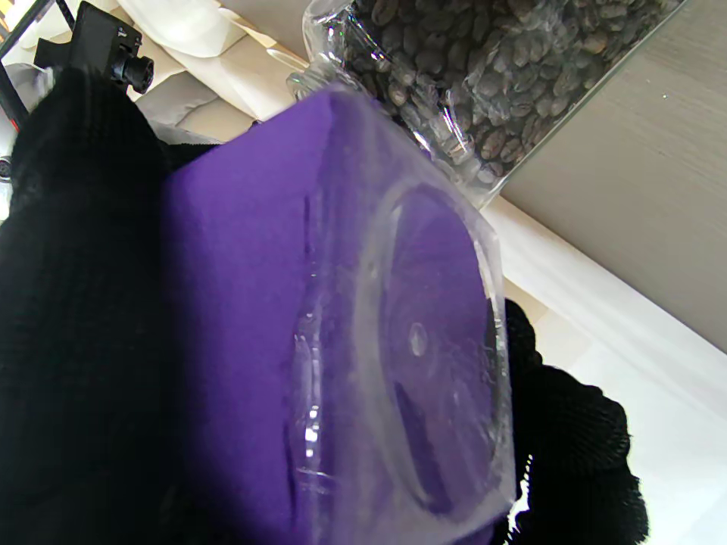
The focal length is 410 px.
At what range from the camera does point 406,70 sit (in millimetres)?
148

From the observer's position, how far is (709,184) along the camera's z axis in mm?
265

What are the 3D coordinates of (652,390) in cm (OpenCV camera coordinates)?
(26.1, 10.8, 40.0)

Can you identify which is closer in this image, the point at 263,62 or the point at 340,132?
the point at 340,132

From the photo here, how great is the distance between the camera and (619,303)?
1.404 ft

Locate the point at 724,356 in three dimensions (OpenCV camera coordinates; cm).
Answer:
(31.6, 7.4, 39.4)

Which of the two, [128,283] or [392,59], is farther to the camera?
[392,59]

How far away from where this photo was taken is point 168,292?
0.068 m

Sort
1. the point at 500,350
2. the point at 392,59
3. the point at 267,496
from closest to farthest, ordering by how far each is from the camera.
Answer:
the point at 267,496, the point at 500,350, the point at 392,59

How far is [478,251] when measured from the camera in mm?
104

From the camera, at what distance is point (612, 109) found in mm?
278

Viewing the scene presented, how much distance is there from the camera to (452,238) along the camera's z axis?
0.309ft

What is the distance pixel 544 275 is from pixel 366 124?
42.4 centimetres

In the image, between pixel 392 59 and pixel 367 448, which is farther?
pixel 392 59

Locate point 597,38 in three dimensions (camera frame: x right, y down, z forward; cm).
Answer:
(8.3, -8.4, 16.1)

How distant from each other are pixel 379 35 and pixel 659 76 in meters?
0.172

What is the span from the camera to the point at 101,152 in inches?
2.59

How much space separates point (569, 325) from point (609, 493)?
0.360 meters

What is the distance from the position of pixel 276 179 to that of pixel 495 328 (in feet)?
0.222

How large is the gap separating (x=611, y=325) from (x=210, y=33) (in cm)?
84.4

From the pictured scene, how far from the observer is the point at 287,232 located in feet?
0.204

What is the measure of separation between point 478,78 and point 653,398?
37.9 centimetres

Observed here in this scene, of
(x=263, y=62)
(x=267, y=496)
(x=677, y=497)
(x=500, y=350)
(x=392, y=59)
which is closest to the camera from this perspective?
(x=267, y=496)
